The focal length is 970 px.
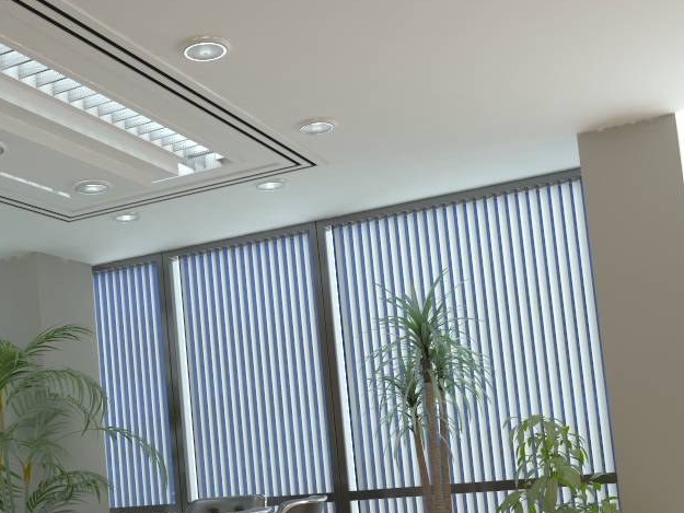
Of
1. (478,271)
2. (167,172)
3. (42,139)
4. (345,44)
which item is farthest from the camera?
(478,271)

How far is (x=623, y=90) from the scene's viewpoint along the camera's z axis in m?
5.89

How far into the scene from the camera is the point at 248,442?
8250mm

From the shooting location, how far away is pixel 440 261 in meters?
7.87

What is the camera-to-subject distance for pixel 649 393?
20.3ft

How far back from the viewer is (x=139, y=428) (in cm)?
864

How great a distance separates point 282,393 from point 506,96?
3474 millimetres

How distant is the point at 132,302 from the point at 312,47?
471 cm

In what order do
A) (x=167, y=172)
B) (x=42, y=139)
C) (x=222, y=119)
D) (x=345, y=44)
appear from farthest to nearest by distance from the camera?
(x=167, y=172) > (x=222, y=119) > (x=42, y=139) > (x=345, y=44)

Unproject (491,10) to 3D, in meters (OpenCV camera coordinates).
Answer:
(0.68, -1.11, 4.64)

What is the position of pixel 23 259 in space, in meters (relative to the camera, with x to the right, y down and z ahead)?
(-2.74, 0.02, 8.20)

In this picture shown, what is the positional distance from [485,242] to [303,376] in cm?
188

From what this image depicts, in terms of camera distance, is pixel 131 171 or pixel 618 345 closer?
pixel 131 171

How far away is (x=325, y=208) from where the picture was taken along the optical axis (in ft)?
25.6

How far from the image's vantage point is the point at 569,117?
6269 mm

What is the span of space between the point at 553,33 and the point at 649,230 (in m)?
1.90

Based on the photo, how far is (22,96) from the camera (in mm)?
4843

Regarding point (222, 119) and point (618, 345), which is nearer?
point (222, 119)

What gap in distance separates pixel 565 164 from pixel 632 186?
93cm

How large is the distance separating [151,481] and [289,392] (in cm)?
159

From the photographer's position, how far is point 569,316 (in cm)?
739

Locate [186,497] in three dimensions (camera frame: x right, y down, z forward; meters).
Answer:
(-1.36, 2.10, 8.22)

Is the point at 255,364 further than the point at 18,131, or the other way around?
the point at 255,364
